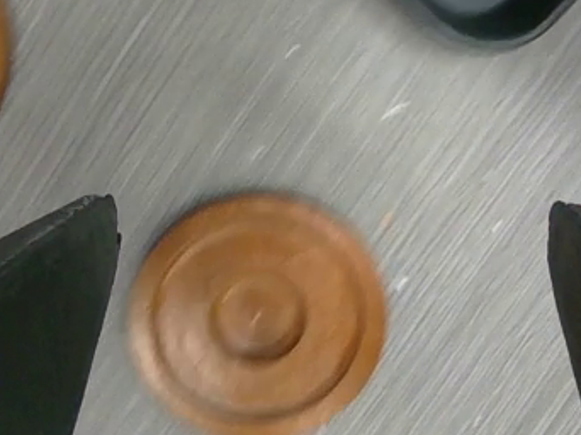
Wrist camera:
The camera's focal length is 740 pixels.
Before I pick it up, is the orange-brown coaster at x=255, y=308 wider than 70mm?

yep

